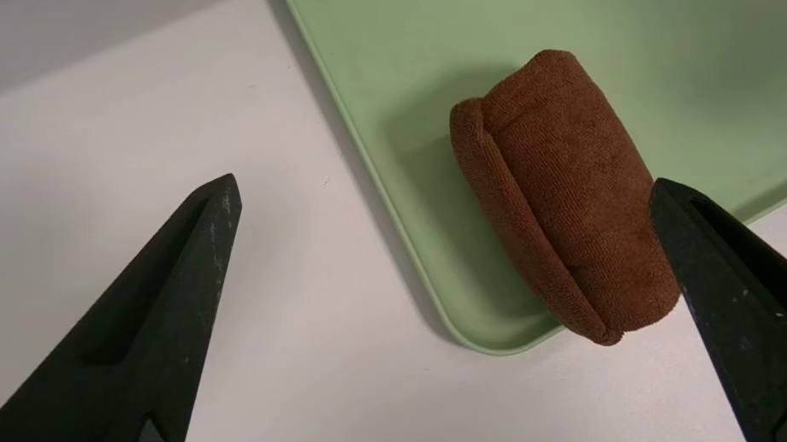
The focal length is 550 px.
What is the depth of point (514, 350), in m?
0.275
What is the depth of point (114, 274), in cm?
26.3
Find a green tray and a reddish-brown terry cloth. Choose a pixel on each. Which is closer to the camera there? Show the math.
Green tray: pixel (750, 20), depth ≈ 32.3 cm
Reddish-brown terry cloth: pixel (553, 166), depth ≈ 23.1 cm
Depths: 23.1 < 32.3
Answer: reddish-brown terry cloth
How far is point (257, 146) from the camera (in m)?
0.277
